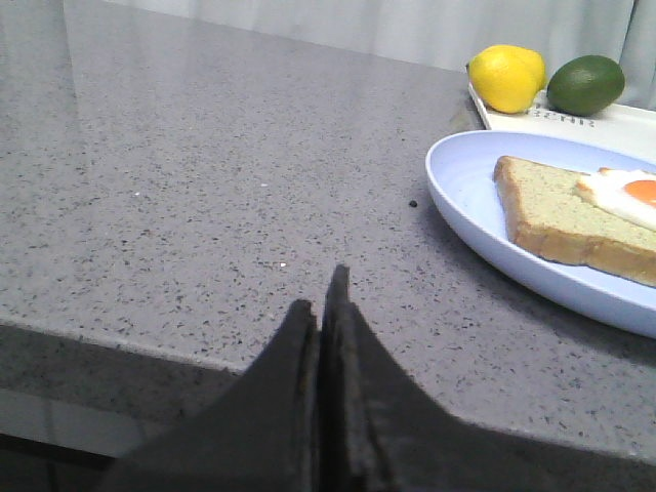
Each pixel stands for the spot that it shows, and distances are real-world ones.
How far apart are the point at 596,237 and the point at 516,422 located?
13.3cm

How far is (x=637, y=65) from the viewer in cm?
69.4

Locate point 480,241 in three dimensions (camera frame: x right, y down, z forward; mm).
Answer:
(75, 9, 251)

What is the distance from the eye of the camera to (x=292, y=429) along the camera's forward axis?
65 mm

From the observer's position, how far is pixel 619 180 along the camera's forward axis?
1.063 feet

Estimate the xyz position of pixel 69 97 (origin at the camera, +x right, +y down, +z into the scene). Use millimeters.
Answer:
(-202, -97, 394)

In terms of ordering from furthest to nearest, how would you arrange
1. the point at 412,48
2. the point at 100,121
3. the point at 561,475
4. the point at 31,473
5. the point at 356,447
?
the point at 412,48 > the point at 100,121 > the point at 31,473 > the point at 561,475 > the point at 356,447

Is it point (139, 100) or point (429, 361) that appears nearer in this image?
point (429, 361)

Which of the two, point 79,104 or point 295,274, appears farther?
point 79,104

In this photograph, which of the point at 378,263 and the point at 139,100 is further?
the point at 139,100

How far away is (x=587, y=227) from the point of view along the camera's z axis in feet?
0.91

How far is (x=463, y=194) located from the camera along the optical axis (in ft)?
1.11

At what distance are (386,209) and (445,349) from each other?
0.396 ft

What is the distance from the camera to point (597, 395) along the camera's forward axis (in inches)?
7.96

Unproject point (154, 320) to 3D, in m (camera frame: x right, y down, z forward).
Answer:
(-0.069, 0.038, 0.199)

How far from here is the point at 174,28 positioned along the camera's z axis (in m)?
0.67

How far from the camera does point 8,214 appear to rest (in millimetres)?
246

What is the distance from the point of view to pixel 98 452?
20.4 centimetres

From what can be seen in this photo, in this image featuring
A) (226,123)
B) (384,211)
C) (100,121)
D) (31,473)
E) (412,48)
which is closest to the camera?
(31,473)

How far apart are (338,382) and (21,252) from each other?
190 mm

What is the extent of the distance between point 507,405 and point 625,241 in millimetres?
135

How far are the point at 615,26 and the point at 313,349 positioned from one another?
73.6cm

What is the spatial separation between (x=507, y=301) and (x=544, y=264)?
0.03 metres
